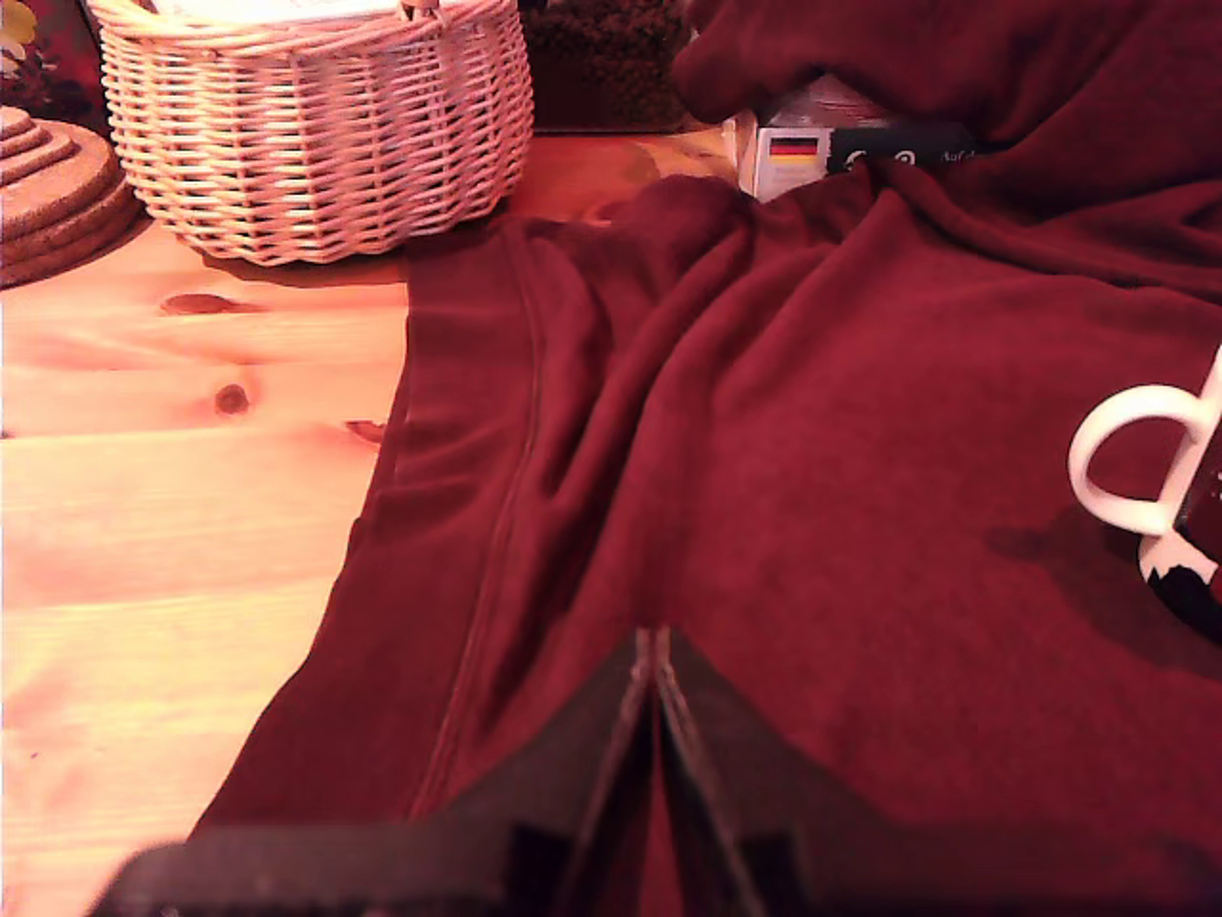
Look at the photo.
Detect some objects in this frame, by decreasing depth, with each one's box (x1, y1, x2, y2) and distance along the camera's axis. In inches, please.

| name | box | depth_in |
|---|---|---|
| small box | [726, 78, 978, 203] | 19.1 |
| round wooden coaster | [0, 132, 78, 187] | 18.6 |
| round wooden coaster | [0, 178, 134, 264] | 16.8 |
| round wooden coaster | [0, 120, 120, 239] | 16.8 |
| round wooden coaster | [0, 199, 141, 288] | 16.7 |
| dark red cloth | [202, 0, 1222, 896] | 12.8 |
| white mug | [1067, 348, 1222, 585] | 10.8 |

